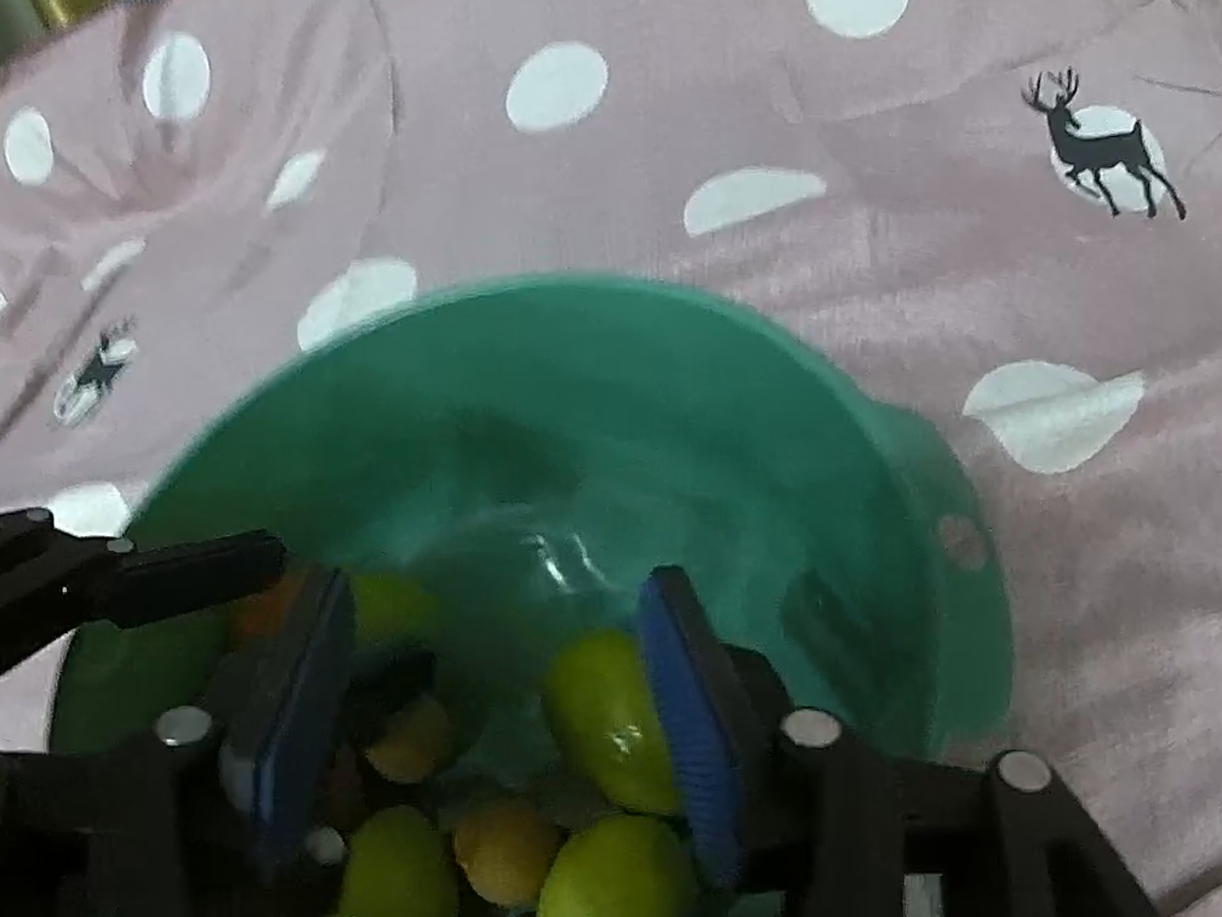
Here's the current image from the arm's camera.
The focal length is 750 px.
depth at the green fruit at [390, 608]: 19.1 centimeters
